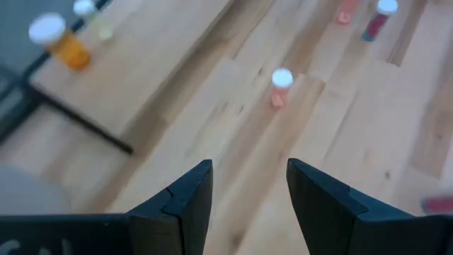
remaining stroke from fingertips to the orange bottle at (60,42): 24.1 centimetres
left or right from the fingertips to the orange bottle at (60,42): left
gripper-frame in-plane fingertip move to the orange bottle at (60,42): 24.6 centimetres left, 6.1 centimetres up
